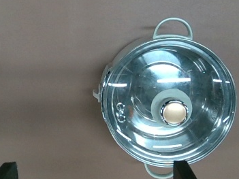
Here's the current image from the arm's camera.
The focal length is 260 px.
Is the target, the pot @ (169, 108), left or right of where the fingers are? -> Right
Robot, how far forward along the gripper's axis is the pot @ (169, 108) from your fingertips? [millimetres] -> 271mm
